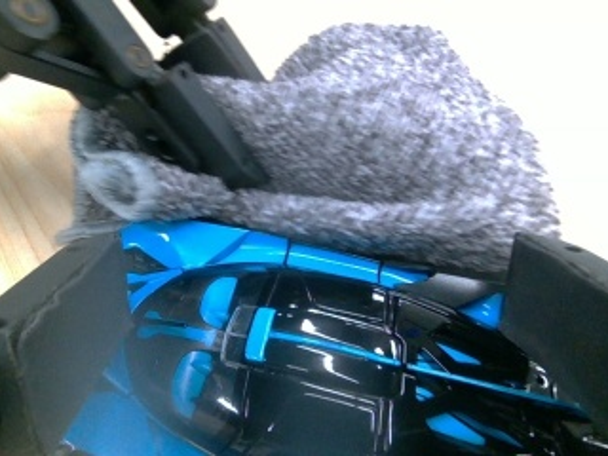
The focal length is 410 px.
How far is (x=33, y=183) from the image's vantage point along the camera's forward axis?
0.470 feet

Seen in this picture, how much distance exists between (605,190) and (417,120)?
0.094 m

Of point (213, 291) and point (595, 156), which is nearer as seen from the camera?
point (213, 291)

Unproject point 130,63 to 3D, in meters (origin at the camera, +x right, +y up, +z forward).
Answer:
(-0.037, 0.035, 0.085)

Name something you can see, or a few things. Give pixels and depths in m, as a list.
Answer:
- toy car [303, 350]: 0.079 m
- cloth [388, 151]: 0.108 m

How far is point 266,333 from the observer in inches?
3.19

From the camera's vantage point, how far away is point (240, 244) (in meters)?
0.105

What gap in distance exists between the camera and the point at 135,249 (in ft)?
0.336

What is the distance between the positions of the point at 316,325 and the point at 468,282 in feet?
0.121

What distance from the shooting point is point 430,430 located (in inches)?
3.07

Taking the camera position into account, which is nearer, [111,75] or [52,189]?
[111,75]

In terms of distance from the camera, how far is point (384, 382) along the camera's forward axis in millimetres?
78

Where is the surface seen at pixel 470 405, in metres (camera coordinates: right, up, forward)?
(0.032, -0.034, 0.081)

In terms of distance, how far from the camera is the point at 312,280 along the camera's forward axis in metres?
0.097

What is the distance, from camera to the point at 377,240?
0.105 metres

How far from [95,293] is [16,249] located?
0.084 m

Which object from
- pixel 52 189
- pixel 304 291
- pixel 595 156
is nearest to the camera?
pixel 304 291
